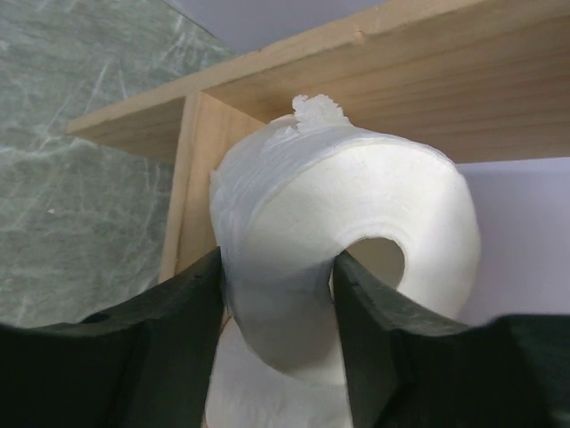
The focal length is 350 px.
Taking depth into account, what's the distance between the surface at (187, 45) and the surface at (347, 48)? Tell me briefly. Around 368 mm, point to point.
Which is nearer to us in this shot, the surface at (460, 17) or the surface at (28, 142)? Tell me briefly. Should be the surface at (460, 17).
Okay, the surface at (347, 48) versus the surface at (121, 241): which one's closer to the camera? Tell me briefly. Closer: the surface at (347, 48)
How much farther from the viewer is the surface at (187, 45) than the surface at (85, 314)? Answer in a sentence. That's about 91 mm.
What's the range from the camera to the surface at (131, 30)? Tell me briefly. Estimated at 392 mm.
